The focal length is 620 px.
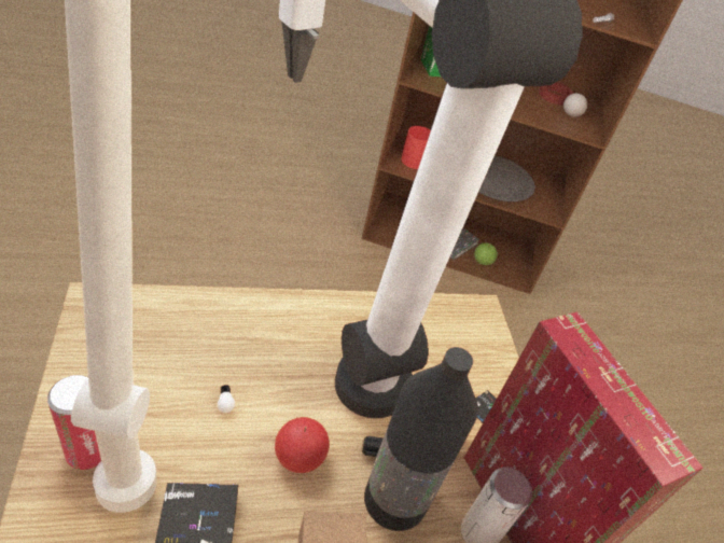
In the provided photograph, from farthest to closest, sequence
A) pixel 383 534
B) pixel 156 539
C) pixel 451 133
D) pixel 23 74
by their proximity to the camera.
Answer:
pixel 23 74 → pixel 383 534 → pixel 156 539 → pixel 451 133

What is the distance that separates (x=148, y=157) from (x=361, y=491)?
70.64 inches

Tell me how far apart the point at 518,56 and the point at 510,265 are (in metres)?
1.757

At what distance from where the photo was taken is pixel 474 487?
867mm

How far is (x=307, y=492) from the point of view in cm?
82.5

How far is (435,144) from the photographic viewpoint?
610mm

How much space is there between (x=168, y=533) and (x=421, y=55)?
157.4 cm

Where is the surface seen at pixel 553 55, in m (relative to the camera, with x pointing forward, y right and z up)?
(0.517, 0.162, 0.183)

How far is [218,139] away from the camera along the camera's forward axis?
2453mm

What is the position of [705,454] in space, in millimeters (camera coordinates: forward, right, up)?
(1763, 1010, -537)

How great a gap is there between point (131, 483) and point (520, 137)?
171.0 cm

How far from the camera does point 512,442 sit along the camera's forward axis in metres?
0.775

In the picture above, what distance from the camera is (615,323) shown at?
209.4 centimetres

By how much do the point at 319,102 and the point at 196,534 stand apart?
2.302 m

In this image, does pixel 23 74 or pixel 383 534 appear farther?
pixel 23 74

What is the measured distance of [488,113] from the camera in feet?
1.832

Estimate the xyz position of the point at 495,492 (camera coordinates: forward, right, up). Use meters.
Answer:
(0.721, 0.157, -0.260)

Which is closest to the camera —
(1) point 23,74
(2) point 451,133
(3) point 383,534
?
(2) point 451,133

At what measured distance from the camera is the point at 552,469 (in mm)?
709

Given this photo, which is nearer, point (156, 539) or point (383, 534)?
point (156, 539)

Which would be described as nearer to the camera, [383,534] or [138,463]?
[138,463]

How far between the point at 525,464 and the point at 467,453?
0.140 m

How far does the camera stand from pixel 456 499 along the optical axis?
2.789 feet
